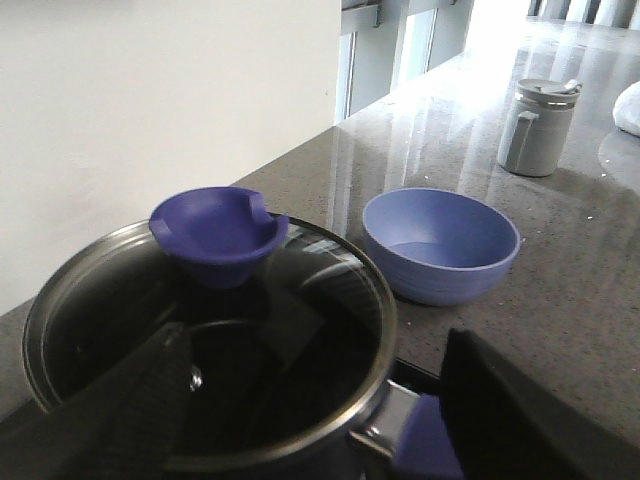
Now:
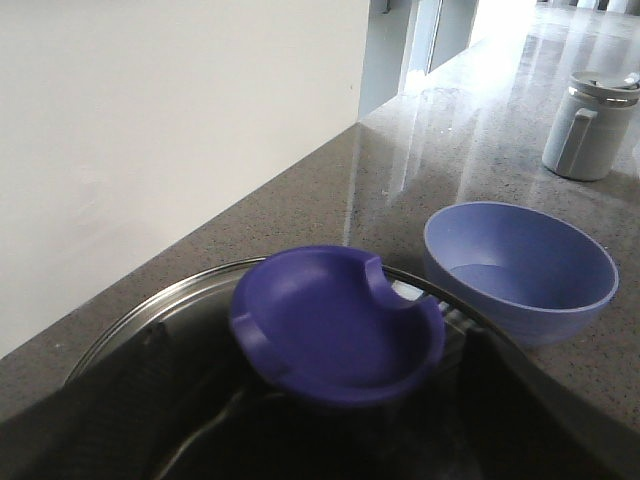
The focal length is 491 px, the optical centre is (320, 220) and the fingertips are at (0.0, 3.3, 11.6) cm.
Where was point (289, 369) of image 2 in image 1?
[179, 244]
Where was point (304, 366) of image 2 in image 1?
[190, 244]
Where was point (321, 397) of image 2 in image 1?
[193, 254]
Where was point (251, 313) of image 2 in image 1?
[164, 220]
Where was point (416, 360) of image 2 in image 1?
[264, 244]
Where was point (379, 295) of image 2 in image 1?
[256, 216]
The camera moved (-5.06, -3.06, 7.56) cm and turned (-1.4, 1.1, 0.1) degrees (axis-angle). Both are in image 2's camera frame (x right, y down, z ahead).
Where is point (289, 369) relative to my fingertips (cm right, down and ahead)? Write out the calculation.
Same point in image 1: (179, 244)
Lens distortion: small
Corrected for the turn = (179, 244) rotated by (1.4, -1.1, -0.1) degrees = (169, 232)
Shift in y = 232 - 369 = -137 px
Pixels from centre = 232 - 220 = 12 px
Depth = (focal length * move down - pixels from centre * move ahead) / shift = (491 * (-3.06) - 12 * 7.56) / (-137) = (-1502.46 - 90.72) / (-137) = -1593.18 / (-137) = 11.6 cm
Right of the camera = (x - centre x) * depth / focal length = (289 - 320) * 11.6 / 491 = -0.7 cm
Down from the camera = (y - centre y) * depth / focal length = (369 - 220) * 11.6 / 491 = 3.5 cm
Offset = (right, down, depth) - fingertips = (-0.7, 3.5, 11.6) - (0.0, 3.3, 11.6) = (-0.7, 0.2, 0.0) cm
If I closed now, would that point be between the fingertips? yes
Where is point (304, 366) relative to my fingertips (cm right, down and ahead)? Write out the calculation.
Same point in image 1: (190, 244)
Lens distortion: small
Corrected for the turn = (190, 244) rotated by (1.4, -1.1, -0.1) degrees = (180, 232)
Shift in y = 232 - 366 = -134 px
Pixels from centre = 232 - 220 = 12 px
Depth = (focal length * move down - pixels from centre * move ahead) / shift = (491 * (-3.06) - 12 * 7.56) / (-134) = (-1502.46 - 90.72) / (-134) = -1593.18 / (-134) = 11.9 cm
Right of the camera = (x - centre x) * depth / focal length = (304 - 320) * 11.9 / 491 = -0.4 cm
Down from the camera = (y - centre y) * depth / focal length = (366 - 220) * 11.9 / 491 = 3.5 cm
Offset = (right, down, depth) - fingertips = (-0.4, 3.5, 11.9) - (0.0, 3.3, 11.6) = (-0.4, 0.2, 0.3) cm
If I closed now, would that point be between the fingertips? yes
